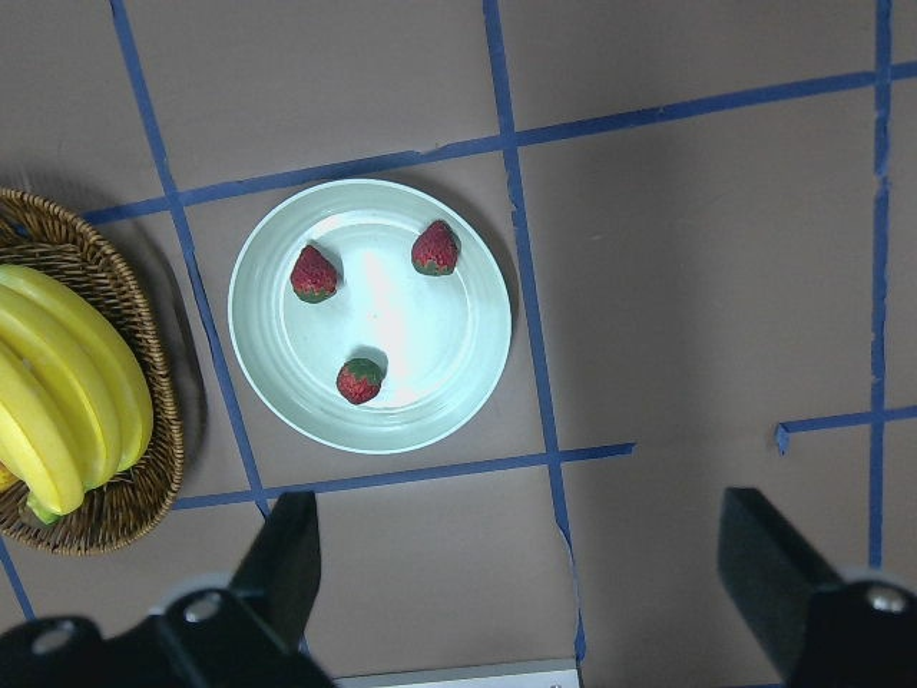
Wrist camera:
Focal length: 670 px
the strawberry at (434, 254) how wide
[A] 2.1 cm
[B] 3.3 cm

[B] 3.3 cm

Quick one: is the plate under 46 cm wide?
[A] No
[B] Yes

[B] Yes

